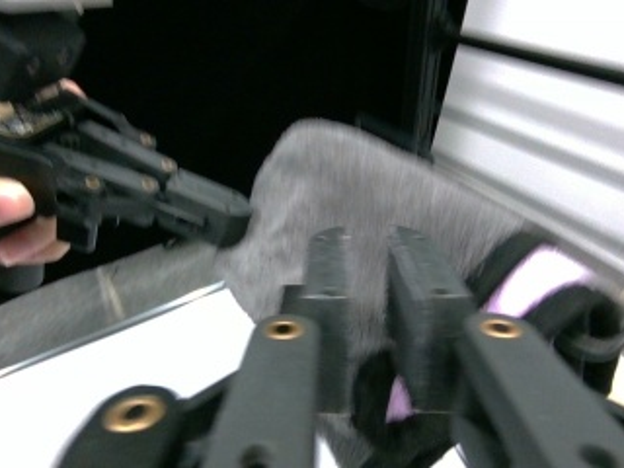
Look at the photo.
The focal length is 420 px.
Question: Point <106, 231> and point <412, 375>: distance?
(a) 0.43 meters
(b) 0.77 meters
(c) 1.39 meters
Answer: c

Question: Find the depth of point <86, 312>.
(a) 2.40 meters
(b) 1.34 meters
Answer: b

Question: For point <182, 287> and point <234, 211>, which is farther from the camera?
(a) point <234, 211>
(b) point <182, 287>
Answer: b

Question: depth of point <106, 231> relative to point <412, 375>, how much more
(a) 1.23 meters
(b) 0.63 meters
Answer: a

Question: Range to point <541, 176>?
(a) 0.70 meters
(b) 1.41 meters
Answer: b

